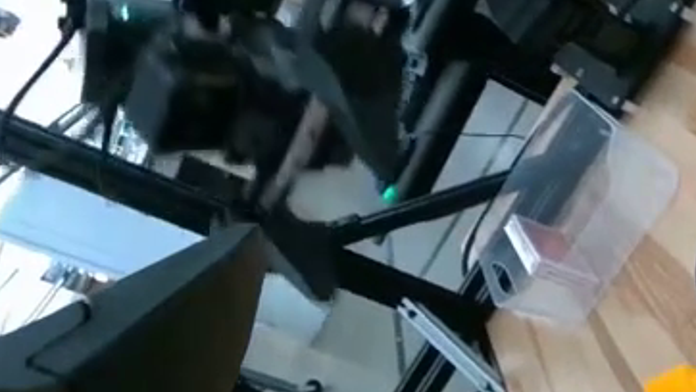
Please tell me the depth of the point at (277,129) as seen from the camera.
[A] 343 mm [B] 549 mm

[A]

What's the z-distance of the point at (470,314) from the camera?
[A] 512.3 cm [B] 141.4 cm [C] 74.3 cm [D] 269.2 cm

[C]

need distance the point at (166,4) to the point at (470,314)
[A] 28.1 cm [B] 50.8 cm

[B]

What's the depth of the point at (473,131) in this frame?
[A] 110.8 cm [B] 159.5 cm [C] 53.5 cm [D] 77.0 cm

[A]

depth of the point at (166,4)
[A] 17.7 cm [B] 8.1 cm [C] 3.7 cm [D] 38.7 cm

[D]

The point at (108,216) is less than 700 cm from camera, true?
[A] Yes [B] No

[A]

